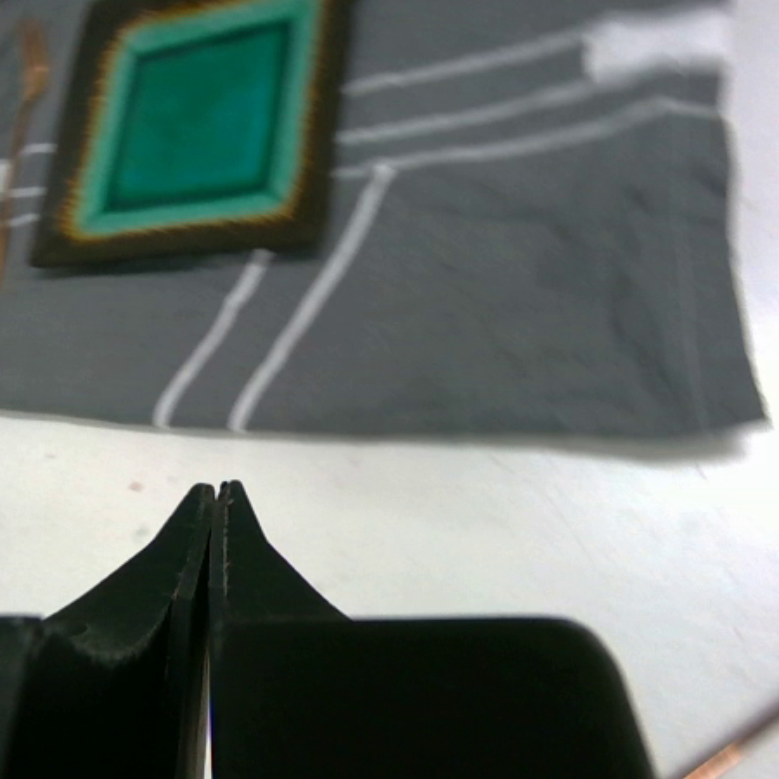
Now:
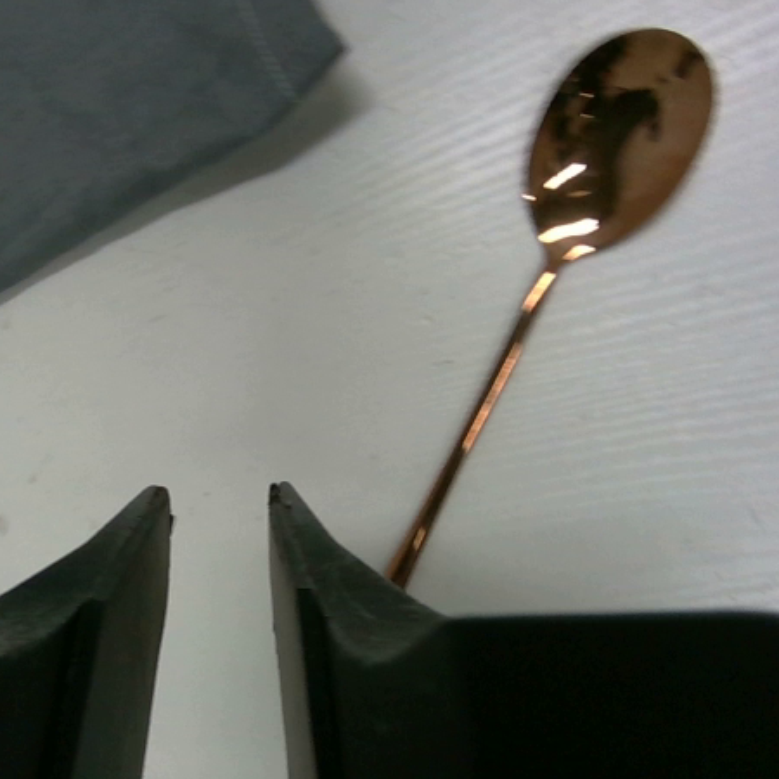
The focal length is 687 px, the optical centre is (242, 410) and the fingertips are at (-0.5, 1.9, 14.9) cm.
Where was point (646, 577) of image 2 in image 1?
out of view
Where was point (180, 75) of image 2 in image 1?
[607, 368]
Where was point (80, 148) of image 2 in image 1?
[499, 376]
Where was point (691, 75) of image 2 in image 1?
out of view
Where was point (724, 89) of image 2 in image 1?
out of view
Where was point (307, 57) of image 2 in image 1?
[731, 411]
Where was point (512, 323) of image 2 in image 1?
out of view
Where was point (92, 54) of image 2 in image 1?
[537, 317]
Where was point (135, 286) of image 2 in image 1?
[486, 487]
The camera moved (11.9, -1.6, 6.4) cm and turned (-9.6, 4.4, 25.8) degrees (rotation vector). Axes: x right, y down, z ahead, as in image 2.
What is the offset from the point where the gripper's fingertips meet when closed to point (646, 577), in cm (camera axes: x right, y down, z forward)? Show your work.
In image 1: out of view, so can't triangulate
Depth by eye ≈ 18.9 cm
Right of the camera ≈ 11.3 cm
Down from the camera ≈ 4.7 cm
From the fingertips = (right, down, depth) − fingertips = (11.3, 4.7, 18.9) − (-0.5, 1.9, 14.9) = (11.8, 2.8, 4.0) cm
Between the fingers? no
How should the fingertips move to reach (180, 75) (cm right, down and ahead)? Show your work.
In image 1: (607, 368)
Lens distortion: small
With the camera's turn undone = (607, 368) rotated by (9.6, -4.4, -25.8) degrees = (478, 111)
Disparity in x = 478 − 180 = 298 px
Pixels from centre = 478 − 242 = 236 px
Depth = (focal length × move right − pixels from centre × move ahead) ÷ disparity = (687 × 11.9 − 236 × 6.4) ÷ 298 = (8175.3 − 1510.4) ÷ 298 = 6664.9 ÷ 298 = 22.4 cm
Right of the camera = (x − centre x) × depth ÷ focal length = (180 − 242) × 22.4 ÷ 687 = -2.0 cm
Down from the camera = (y − centre y) × depth ÷ focal length = (75 − 410) × 22.4 ÷ 687 = -10.9 cm
From the fingertips = (right, down, depth) − fingertips = (-2.0, -10.9, 22.4) − (-0.5, 1.9, 14.9) = (-1.5, -12.8, 7.5) cm
Between the fingers? no
